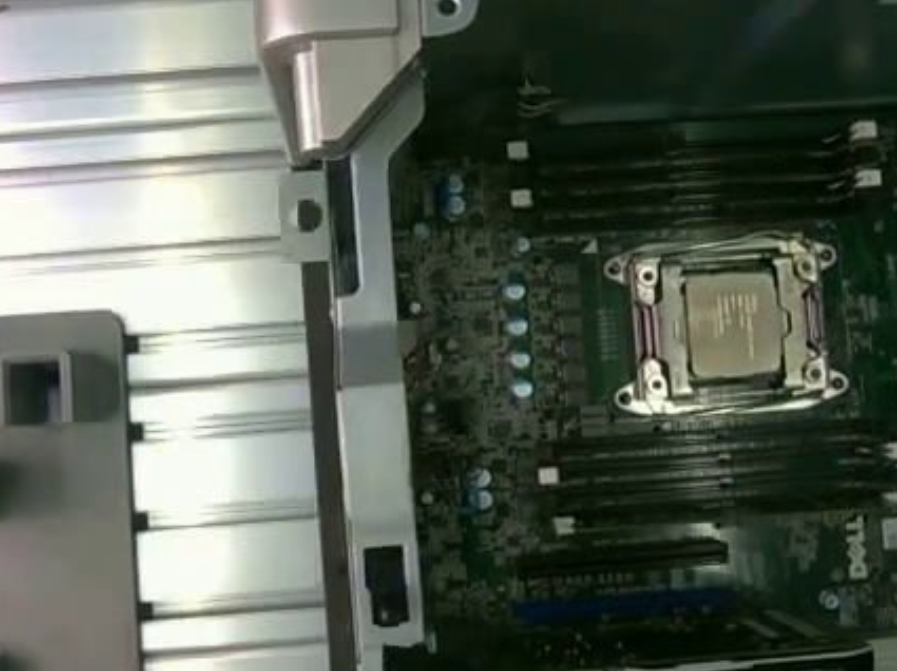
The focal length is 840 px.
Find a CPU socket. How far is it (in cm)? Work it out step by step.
Pixel: (727, 313)
Opposite edges: (635, 333), (822, 318)
Size in the image = √((822 - 635)² + (333 - 318)²) = 188 px
Physical size ≈ 8.1 cm
Distance from the camera = focal length × physical size / size in the image = 840 × 8.1 / 188 = 36.2 cm
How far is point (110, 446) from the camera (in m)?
0.367
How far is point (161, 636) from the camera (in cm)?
37.0
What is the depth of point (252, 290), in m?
0.376
